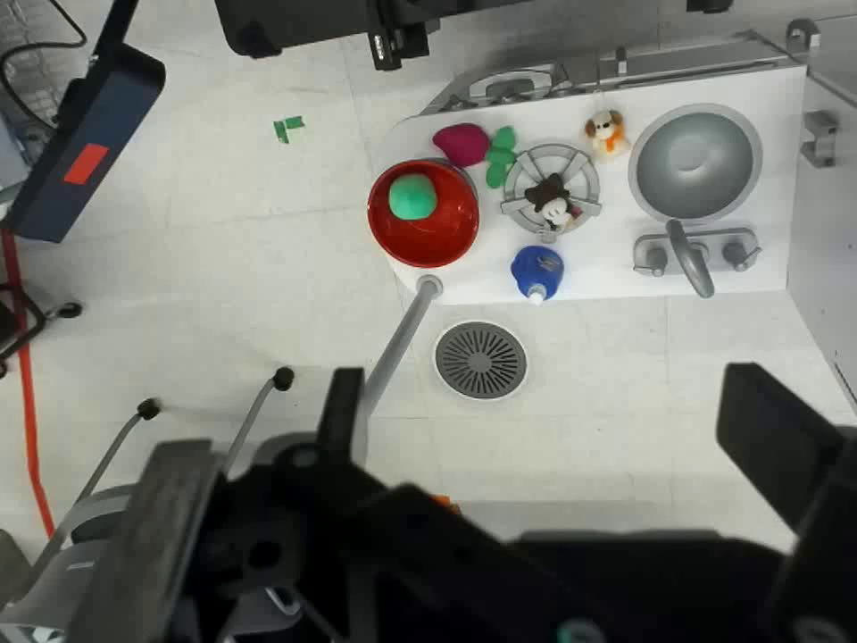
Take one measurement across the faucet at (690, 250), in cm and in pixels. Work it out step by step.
Physical span ≈ 10.5 cm
Endpoints: (675, 220), (712, 295)
Span in the image = sqrt((712 - 675)^2 + (295 - 220)^2) = 84 px
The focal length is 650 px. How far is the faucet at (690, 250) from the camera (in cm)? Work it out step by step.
Depth = focal length * physical span / span in the image = 650 * 10.5 / 84 = 81.2 cm
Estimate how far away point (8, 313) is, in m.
1.801
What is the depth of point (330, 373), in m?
1.788
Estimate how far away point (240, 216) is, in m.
1.606
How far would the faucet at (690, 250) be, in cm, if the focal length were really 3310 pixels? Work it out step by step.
Depth = focal length * physical span / span in the image = 3310 * 10.5 / 84 = 413.8 cm
